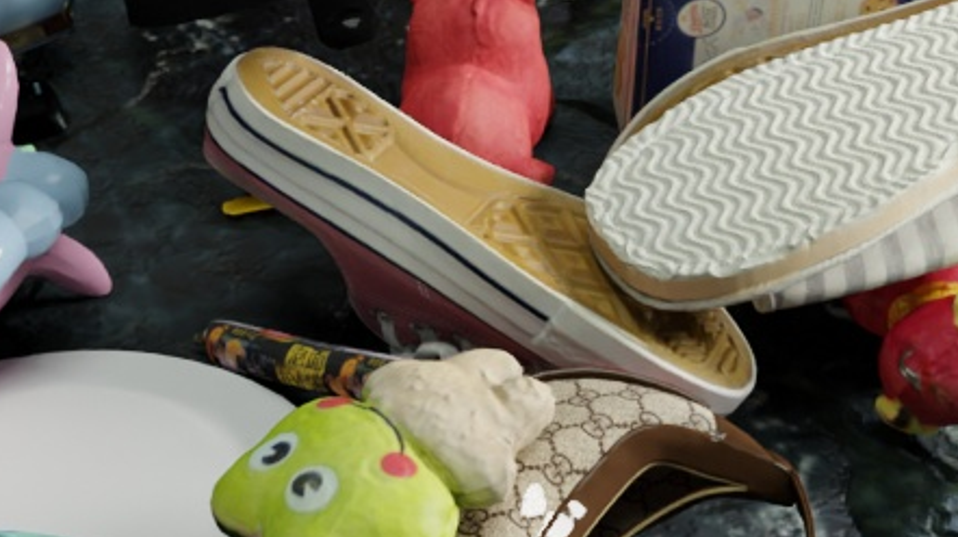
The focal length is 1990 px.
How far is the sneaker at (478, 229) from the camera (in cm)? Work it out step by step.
Opposite edges: (204, 111), (746, 399)
True size across the line of sight ≈ 24.4 cm
Size in the image = √((746 - 204)² + (399 - 111)²) = 614 px
Distance from the camera = focal length × true size / size in the image = 1990 × 24.4 / 614 = 79.1 cm
